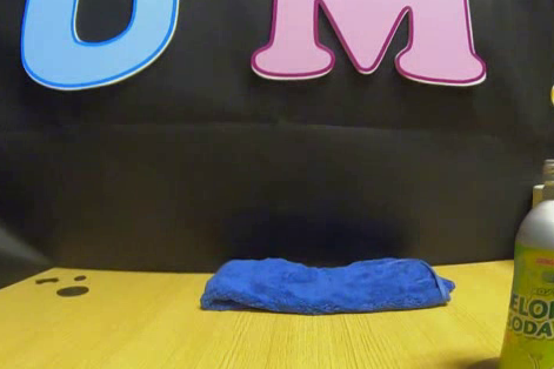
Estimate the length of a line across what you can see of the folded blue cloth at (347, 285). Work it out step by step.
Actual size ≈ 31.0 cm
Opposite edges: (206, 287), (453, 285)
Size in the image = √((453 − 206)² + (287 − 285)²) = 247 px
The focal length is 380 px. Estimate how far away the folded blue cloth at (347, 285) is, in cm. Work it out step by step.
Depth = focal length × actual size ÷ size in the image = 380 × 31.0 ÷ 247 = 47.7 cm
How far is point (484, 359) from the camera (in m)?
0.287
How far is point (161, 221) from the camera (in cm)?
56.5
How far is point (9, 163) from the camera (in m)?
0.510
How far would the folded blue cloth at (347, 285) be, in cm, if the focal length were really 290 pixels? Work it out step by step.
Depth = focal length × actual size ÷ size in the image = 290 × 31.0 ÷ 247 = 36.4 cm
